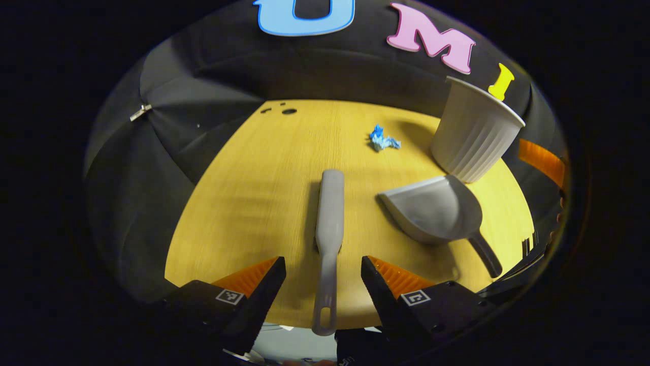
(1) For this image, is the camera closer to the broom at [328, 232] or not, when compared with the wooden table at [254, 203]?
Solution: yes
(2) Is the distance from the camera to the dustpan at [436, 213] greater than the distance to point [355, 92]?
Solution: no
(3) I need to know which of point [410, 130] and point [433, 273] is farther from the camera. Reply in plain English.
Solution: It would be point [410, 130].
